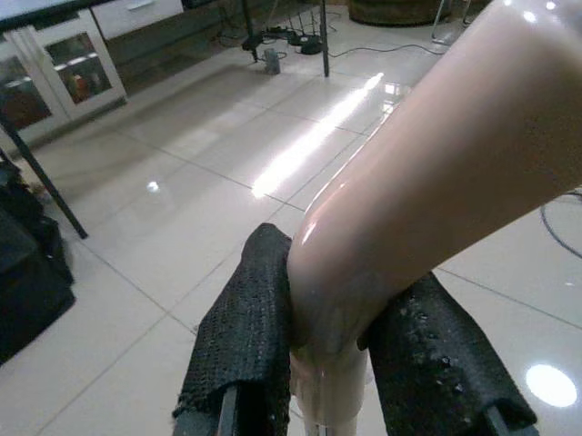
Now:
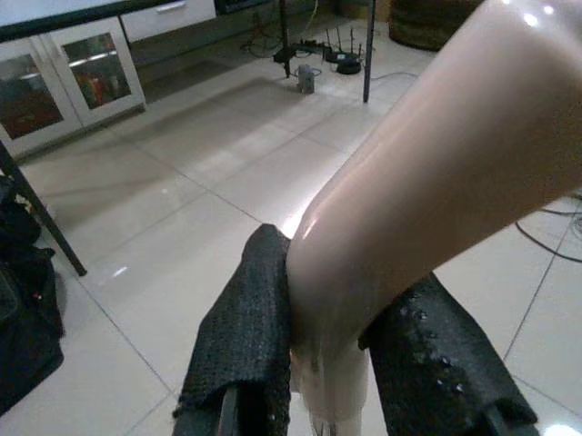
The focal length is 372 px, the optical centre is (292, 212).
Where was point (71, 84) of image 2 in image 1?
[56, 82]
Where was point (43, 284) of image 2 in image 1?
[51, 248]
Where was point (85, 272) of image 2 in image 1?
[86, 236]
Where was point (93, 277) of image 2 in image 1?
[94, 239]
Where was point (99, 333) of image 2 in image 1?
[104, 280]
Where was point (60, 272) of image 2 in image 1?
[65, 238]
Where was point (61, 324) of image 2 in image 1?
[70, 275]
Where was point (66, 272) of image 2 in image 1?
[70, 238]
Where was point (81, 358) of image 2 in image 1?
[91, 299]
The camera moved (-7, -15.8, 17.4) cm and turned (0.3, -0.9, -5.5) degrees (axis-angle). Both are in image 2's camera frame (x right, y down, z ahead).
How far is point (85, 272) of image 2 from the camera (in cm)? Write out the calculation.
In image 1: (86, 236)
Lens distortion: small
With the camera's turn undone = (86, 236) rotated by (-0.3, 0.9, 5.5) degrees = (92, 218)
Disparity in y = 218 − 272 = -54 px
Pixels from centre = 218 − 212 = 6 px
Depth = (focal length × move down − pixels from centre × move ahead) ÷ disparity = (372 × (-15.8) − 6 × 17.4) ÷ (-54) = (-5877.6 − 104.4) ÷ (-54) = -5982 ÷ (-54) = 110.8 cm
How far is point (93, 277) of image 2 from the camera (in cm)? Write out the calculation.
In image 1: (94, 239)
Lens distortion: small
With the camera's turn undone = (94, 239) rotated by (-0.3, 0.9, 5.5) degrees = (100, 222)
Disparity in y = 222 − 277 = -55 px
Pixels from centre = 222 − 212 = 10 px
Depth = (focal length × move down − pixels from centre × move ahead) ÷ disparity = (372 × (-15.8) − 10 × 17.4) ÷ (-55) = (-5877.6 − 174) ÷ (-55) = -6051.6 ÷ (-55) = 110.0 cm
